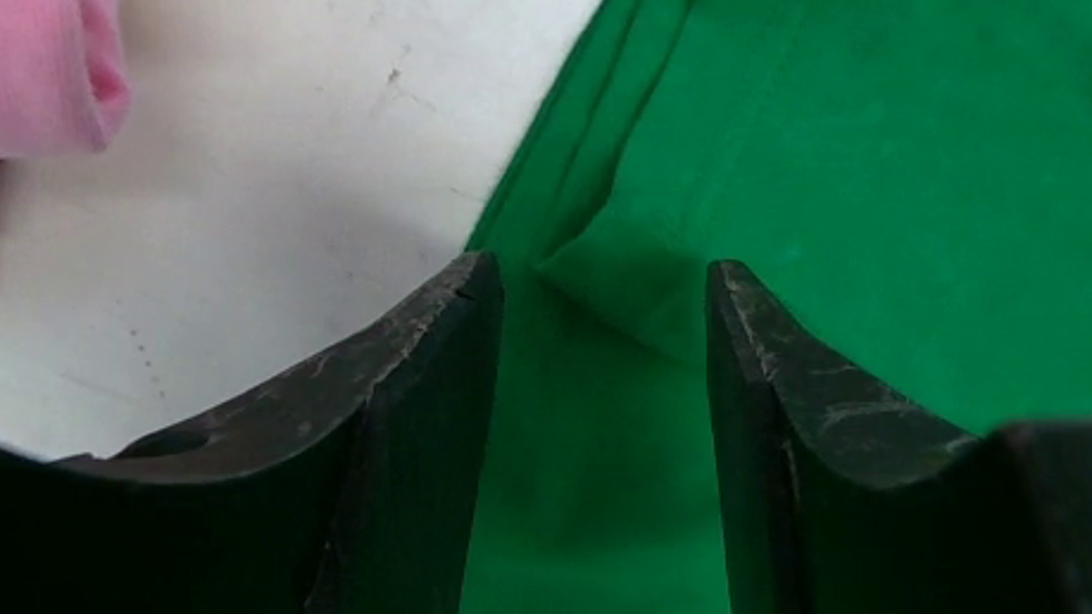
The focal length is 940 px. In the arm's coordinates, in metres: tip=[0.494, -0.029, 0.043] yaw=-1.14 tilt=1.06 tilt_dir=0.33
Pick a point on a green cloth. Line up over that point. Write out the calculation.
Green cloth: pixel (869, 72)
Going straight down, the gripper lands at: (581, 287)
Error right in the picture: about 0.058 m
Error up in the picture: about 0.044 m
Picture right, in the arm's axes = (cos(yaw), sin(yaw)) = (cos(-1.14), sin(-1.14)) = (0.418, -0.909)
Picture up, in the arm's axes = (-sin(yaw), cos(yaw)) = (0.909, 0.418)
Move = error right * picture right + error up * picture up = 0.058 * (0.418, -0.909) + 0.044 * (0.909, 0.418) = (0.064, -0.034) m
Target = tip + move = (0.494, -0.029) + (0.064, -0.034) = (0.558, -0.063) m
Distance to move = sqrt(0.064^2 + (-0.034)^2) = 0.072 m
Already lined up (within 0.02 m)? 0.072 >= 0.02, so no
